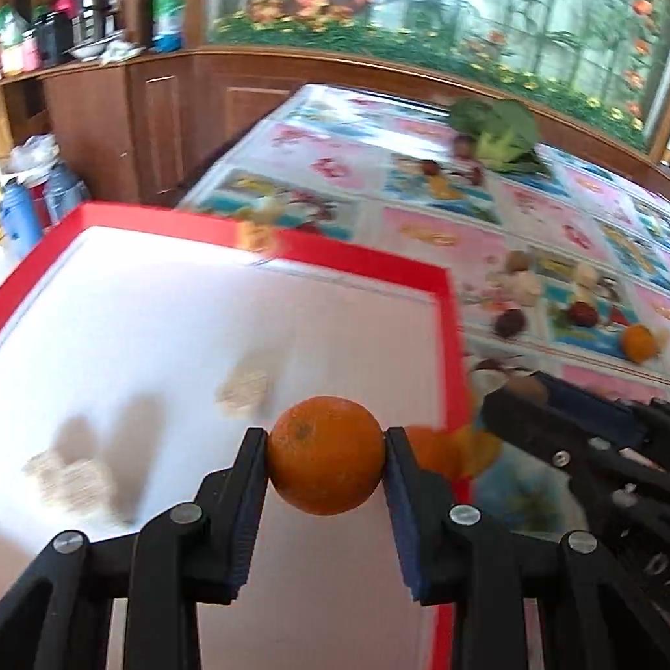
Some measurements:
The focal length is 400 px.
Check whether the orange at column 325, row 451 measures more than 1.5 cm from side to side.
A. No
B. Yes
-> B
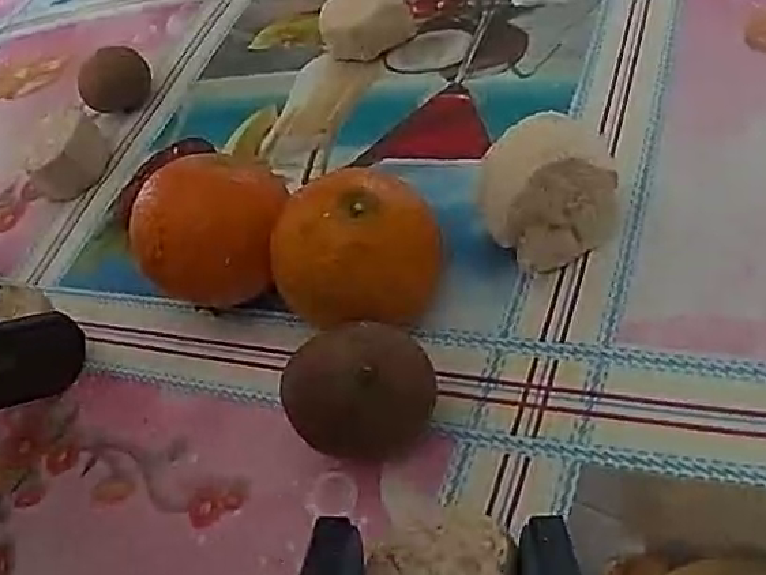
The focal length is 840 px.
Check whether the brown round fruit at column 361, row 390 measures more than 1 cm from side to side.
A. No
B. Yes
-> B
